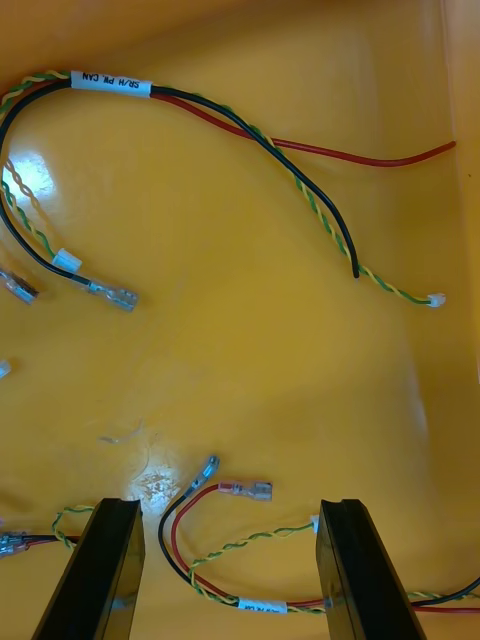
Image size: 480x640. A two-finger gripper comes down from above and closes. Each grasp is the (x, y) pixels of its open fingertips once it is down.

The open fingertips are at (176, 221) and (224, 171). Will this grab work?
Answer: No

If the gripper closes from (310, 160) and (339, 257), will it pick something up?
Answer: No

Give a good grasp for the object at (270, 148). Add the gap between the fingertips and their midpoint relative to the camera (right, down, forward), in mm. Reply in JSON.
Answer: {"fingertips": [[295, 221], [345, 177]], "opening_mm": 21, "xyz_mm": [29, -39, 128]}

